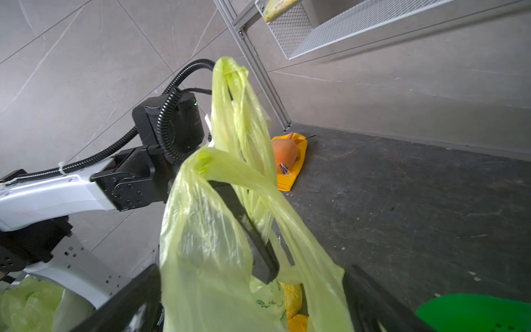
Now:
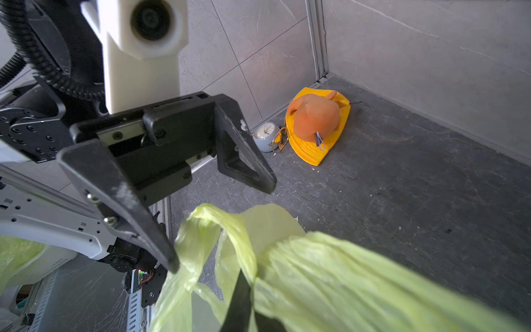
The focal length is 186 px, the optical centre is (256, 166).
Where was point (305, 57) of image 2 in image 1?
[269, 116]
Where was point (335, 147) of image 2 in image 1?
[301, 172]
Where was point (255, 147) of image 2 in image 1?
moved
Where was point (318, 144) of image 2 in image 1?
[284, 173]
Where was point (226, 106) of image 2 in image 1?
moved
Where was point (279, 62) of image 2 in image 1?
hidden
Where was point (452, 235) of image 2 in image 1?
[395, 210]
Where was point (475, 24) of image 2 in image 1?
[355, 69]
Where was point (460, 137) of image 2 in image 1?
[386, 140]
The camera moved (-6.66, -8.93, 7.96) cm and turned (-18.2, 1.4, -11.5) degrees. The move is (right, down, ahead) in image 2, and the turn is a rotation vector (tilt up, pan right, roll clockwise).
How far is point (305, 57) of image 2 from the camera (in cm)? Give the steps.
Match in image 1: (269, 116)
Lens distortion: small, but non-square pixels can throw off triangulation
Estimated depth ≈ 67.7 cm
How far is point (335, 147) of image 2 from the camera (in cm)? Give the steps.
Match in image 1: (301, 172)
Lens distortion: small
Corrected for the turn = (301, 172) rotated by (18.2, -1.4, 11.5) degrees = (302, 121)
Parallax in x = 302 - 335 = -33 px
Pixels from centre = 302 - 256 = 46 px
Depth = (focal length * move right - pixels from centre * move ahead) / parallax = (186 * (-6.66) - 46 * 7.96) / (-33) = (-1238.76 - 366.16) / (-33) = -1604.92 / (-33) = 48.6 cm
